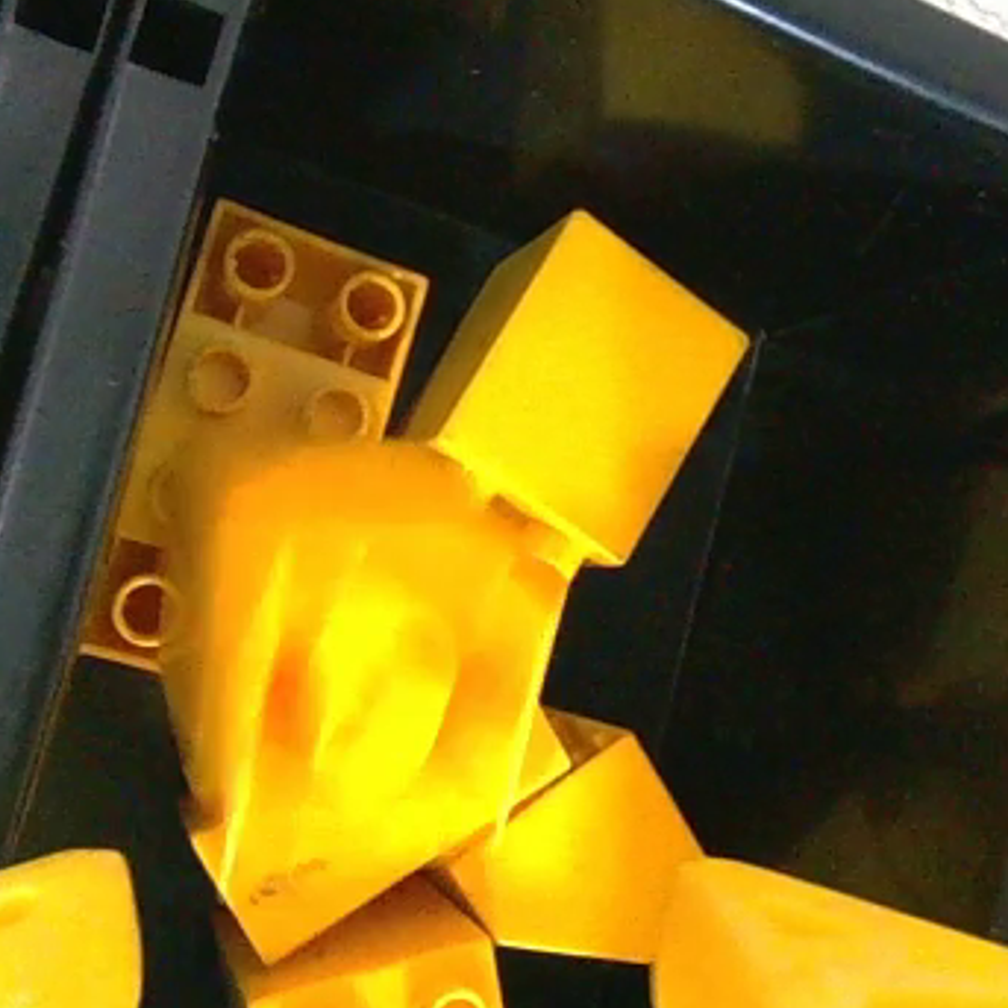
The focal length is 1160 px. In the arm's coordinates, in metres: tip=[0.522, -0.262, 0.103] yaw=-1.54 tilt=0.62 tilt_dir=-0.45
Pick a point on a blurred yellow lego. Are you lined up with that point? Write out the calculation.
Blurred yellow lego: at (348, 683)
Going straight down, the gripper lands at: (280, 810)
Offset right in the image ≈ 0.006 m
Offset up in the image ≈ 0.016 m
Image right, in the arm's axes = (cos(yaw), sin(yaw)) = (cos(-1.54), sin(-1.54)) = (0.031, -1.000)
Image up, in the arm's axes = (-sin(yaw), cos(yaw)) = (1.000, 0.031)
Move = offset right * image right + offset up * image up = 0.006 * (0.031, -1.000) + 0.016 * (1.000, 0.031) = (0.016, -0.006) m
Goal = tip + move = (0.522, -0.262) + (0.016, -0.006) = (0.538, -0.268) m
Length of the move = sqrt(0.016^2 + (-0.006)^2) = 0.017 m
Lined up (within 0.02 m)? 0.017 < 0.02, so yes
